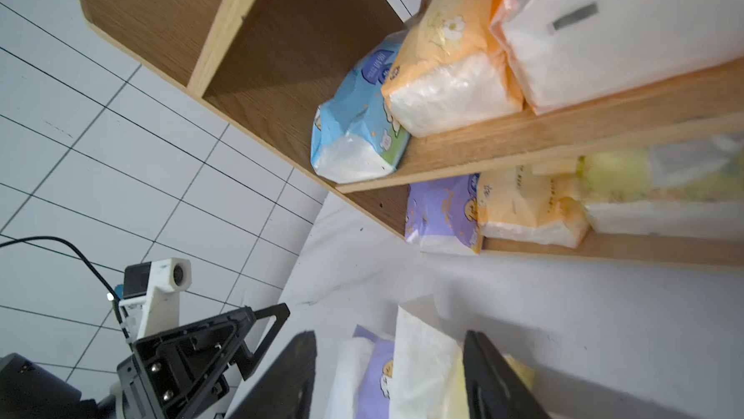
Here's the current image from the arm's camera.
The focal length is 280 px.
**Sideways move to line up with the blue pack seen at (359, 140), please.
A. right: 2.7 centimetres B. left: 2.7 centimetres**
B. left: 2.7 centimetres

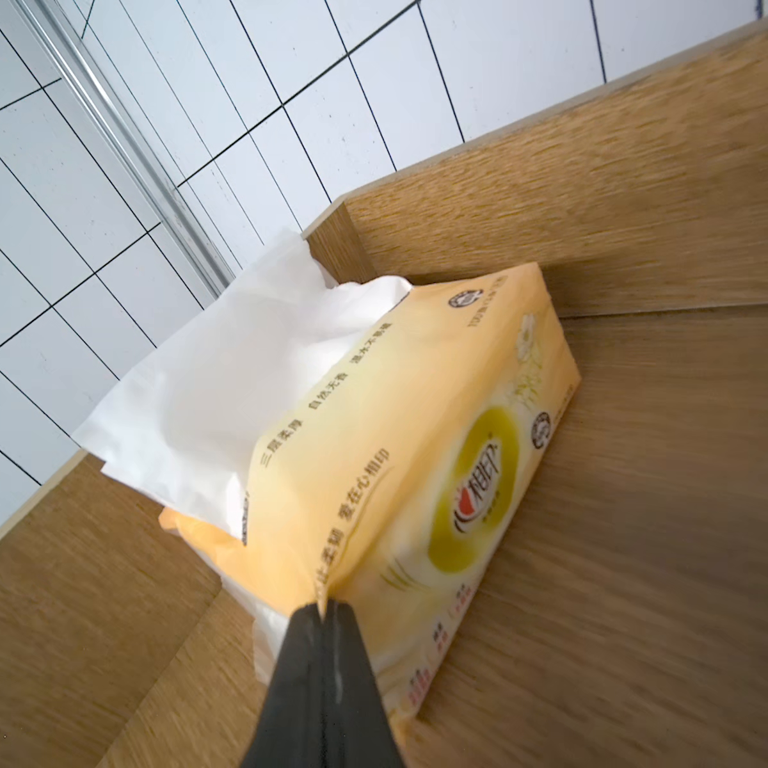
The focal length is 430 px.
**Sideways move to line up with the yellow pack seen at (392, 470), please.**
right: 1.5 centimetres

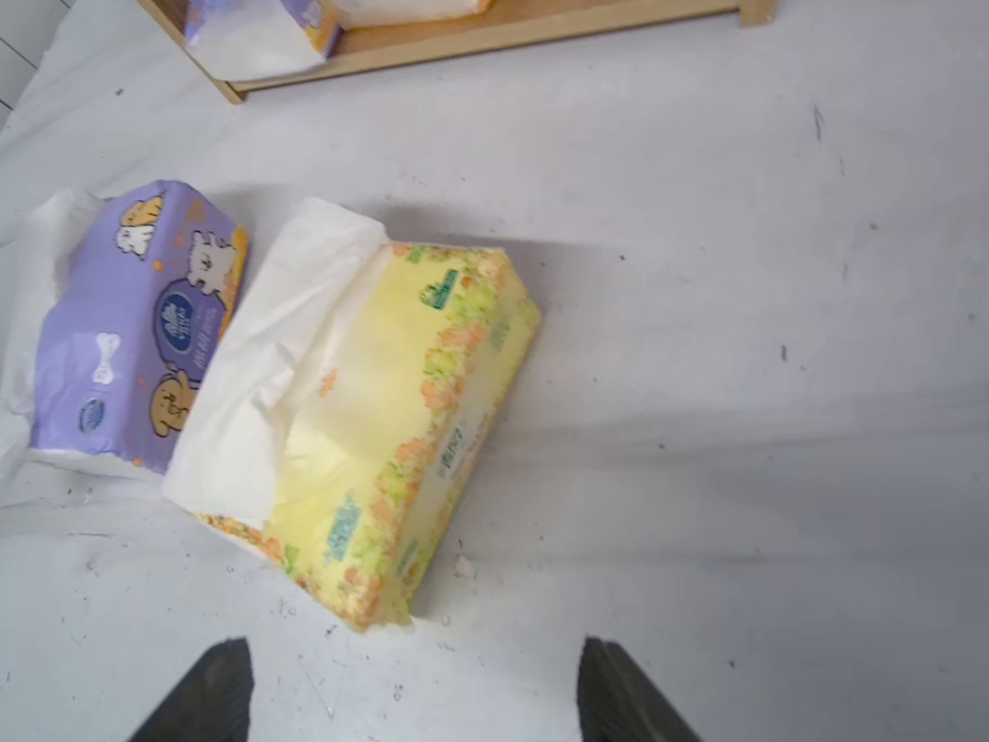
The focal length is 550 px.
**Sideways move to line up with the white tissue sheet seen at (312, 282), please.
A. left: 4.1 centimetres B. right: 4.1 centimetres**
A. left: 4.1 centimetres

